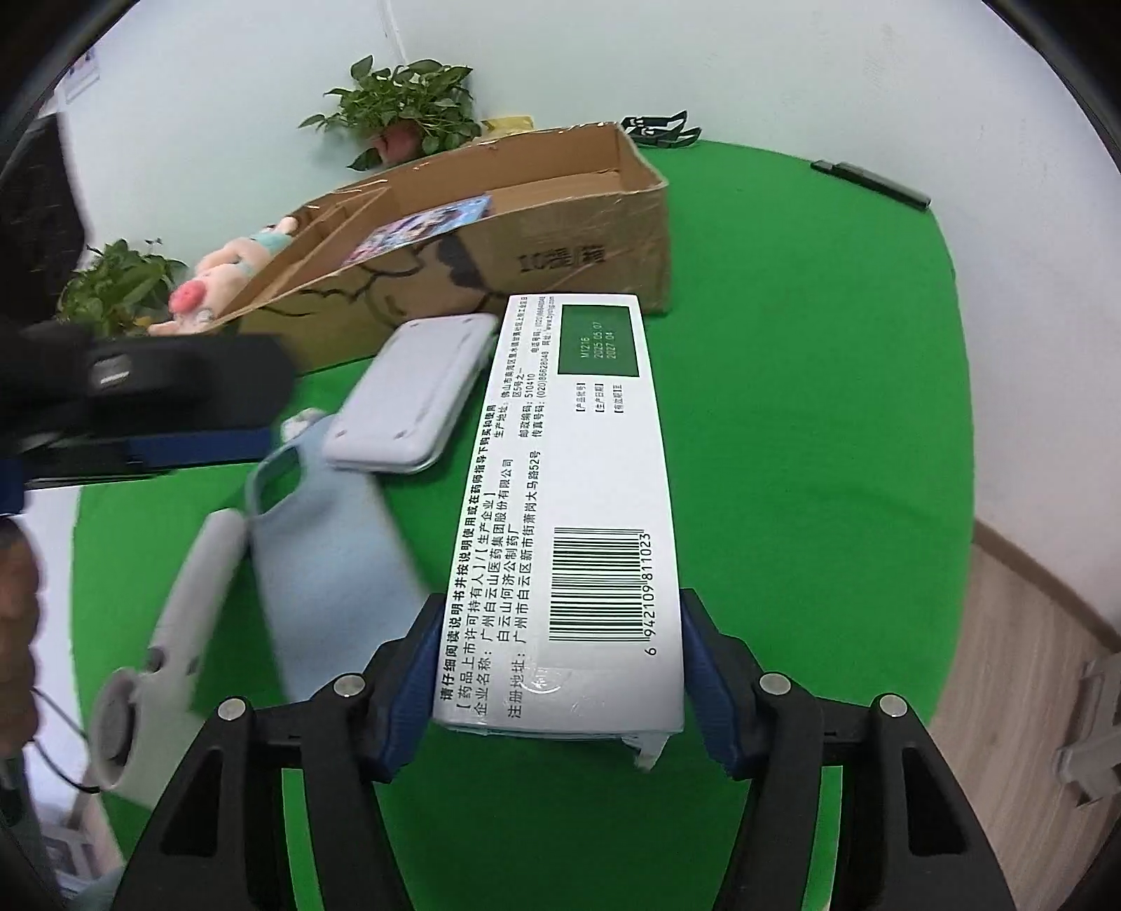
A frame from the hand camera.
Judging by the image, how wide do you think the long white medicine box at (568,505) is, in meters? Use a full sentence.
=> From the image, the width of the long white medicine box at (568,505) is estimated at 0.063 meters.
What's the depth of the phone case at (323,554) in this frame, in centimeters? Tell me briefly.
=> The depth of the phone case at (323,554) is 17.0 centimeters.
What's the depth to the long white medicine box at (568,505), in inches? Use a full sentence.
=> The long white medicine box at (568,505) appears at a camera distance of 5.0 inches.
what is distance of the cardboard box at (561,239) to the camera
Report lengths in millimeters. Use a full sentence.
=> The camera sees the cardboard box at (561,239) at a depth of 213 millimeters.
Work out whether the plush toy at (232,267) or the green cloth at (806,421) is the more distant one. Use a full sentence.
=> Between the plush toy at (232,267) and the green cloth at (806,421), the greater distance from the camera belongs to the plush toy.
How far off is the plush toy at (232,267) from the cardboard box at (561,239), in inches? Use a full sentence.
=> A string stretched from the cardboard box at (561,239) to the plush toy at (232,267) would measure 12.5 inches.
